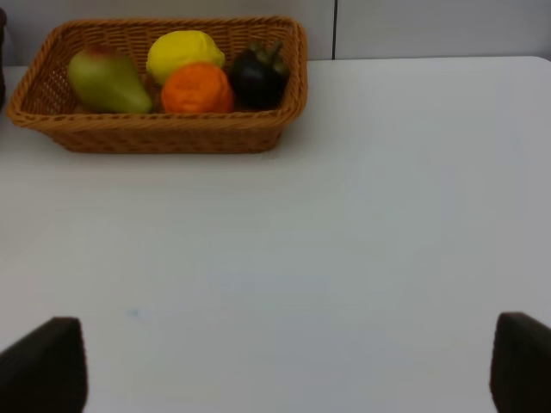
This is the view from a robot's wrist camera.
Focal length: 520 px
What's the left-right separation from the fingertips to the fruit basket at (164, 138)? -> It comes to 115 mm left.
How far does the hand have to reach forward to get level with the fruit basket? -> Approx. 420 mm.
